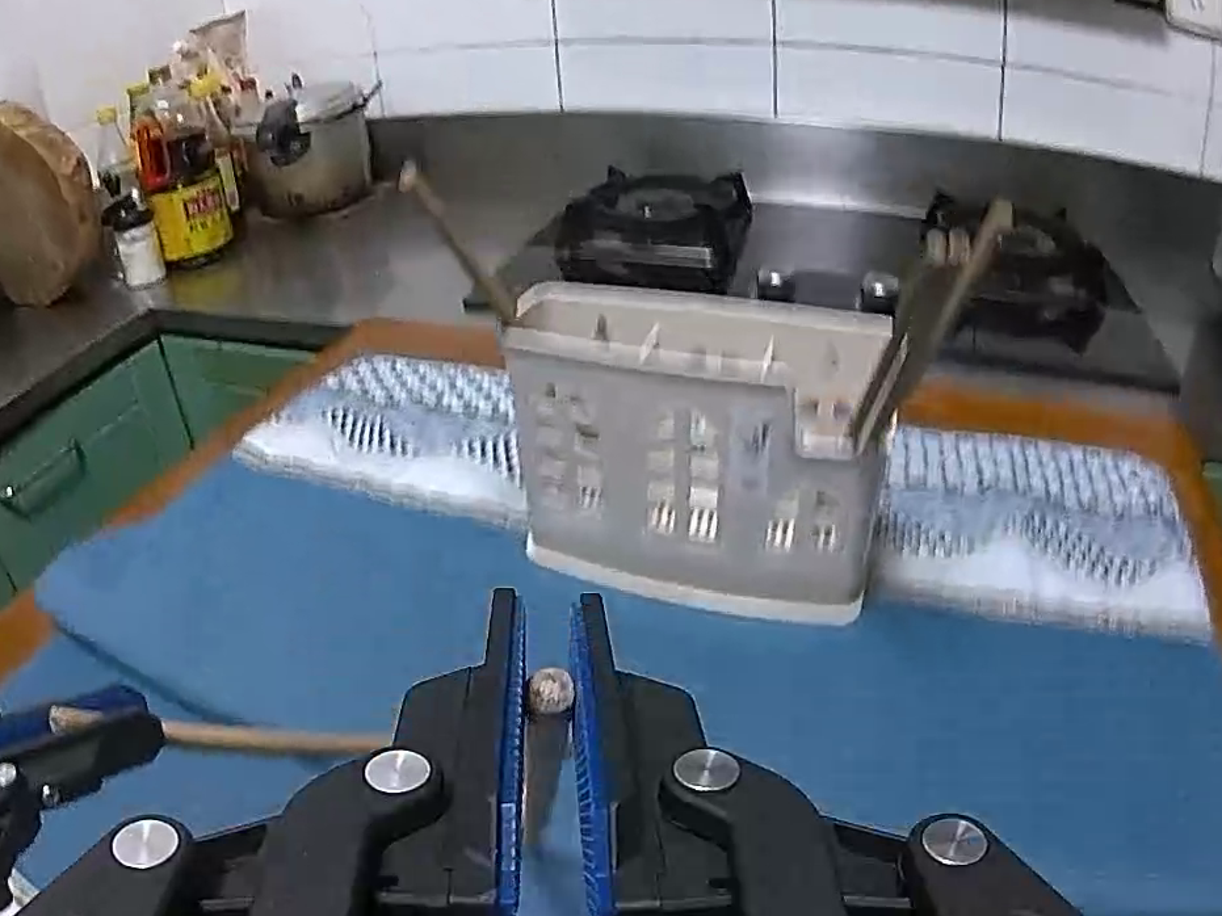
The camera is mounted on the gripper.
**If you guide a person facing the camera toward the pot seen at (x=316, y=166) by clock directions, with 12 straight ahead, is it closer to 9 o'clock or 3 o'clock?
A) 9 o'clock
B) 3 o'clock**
B

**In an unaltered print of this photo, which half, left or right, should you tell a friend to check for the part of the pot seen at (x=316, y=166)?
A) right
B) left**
B

